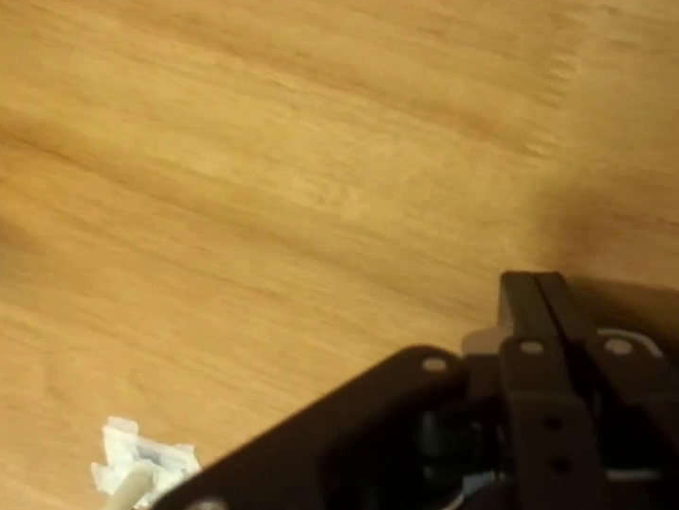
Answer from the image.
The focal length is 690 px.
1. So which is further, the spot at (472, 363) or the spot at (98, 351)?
the spot at (98, 351)
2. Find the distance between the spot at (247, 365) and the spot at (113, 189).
Straight line: 69 millimeters.
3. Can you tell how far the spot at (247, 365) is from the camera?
228 millimeters, roughly.
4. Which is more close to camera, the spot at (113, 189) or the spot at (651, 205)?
The spot at (651, 205) is the nearer one.
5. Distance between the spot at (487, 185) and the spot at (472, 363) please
Straight line: 64 millimeters.
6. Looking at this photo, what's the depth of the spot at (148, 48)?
Roughly 201 millimeters.
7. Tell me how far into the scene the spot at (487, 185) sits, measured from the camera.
Estimated at 179 millimeters.
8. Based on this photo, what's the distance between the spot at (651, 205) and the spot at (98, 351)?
Close to 187 millimeters.
